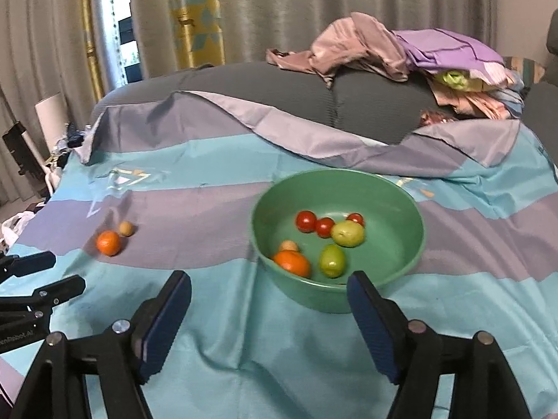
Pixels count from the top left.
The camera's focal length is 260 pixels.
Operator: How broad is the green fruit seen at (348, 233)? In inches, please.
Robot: 1.8 in.
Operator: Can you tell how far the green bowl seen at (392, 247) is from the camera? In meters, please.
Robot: 0.317 m.
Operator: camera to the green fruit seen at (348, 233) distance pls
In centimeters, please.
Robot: 32.2 cm.
